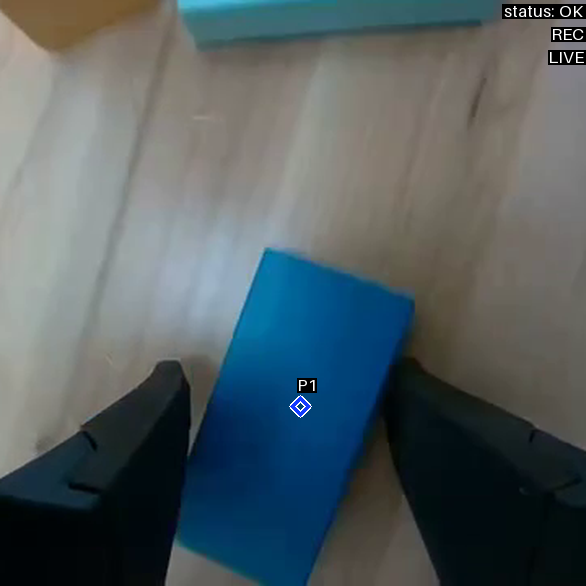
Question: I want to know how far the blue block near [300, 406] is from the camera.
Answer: 0.093 m.

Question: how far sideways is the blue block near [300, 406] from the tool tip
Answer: 0.001 m right.

